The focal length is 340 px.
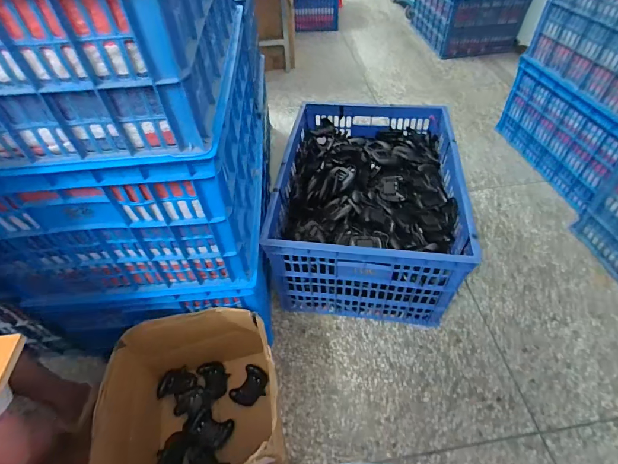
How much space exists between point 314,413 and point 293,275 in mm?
447

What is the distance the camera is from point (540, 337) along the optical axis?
1256 millimetres

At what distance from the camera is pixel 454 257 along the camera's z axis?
38.38 inches

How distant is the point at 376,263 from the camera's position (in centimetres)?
105.1

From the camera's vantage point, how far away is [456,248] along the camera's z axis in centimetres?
109.5

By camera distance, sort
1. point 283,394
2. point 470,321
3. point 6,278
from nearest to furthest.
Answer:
point 6,278
point 283,394
point 470,321

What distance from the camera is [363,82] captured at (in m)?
2.65

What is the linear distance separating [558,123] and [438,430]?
150.7cm

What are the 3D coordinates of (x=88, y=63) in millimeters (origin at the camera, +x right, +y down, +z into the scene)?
(-305, -233, 473)

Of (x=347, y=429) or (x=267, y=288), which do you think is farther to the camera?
(x=267, y=288)

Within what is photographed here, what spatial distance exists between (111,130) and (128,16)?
196 mm

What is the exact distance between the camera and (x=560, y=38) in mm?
1517

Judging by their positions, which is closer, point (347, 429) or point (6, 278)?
point (6, 278)

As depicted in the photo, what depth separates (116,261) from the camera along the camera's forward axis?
0.82 metres

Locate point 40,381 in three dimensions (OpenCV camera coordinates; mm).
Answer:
(-760, 424, 969)

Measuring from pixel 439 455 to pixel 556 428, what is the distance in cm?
39.5

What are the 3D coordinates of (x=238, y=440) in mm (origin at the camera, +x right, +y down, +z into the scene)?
(-214, 633, 1039)

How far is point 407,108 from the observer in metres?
1.52

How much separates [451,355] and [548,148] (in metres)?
1.24

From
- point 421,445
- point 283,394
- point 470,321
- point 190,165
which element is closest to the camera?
point 190,165

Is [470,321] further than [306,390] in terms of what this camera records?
Yes

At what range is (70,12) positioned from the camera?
0.43 m

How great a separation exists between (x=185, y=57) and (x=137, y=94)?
3.63 inches
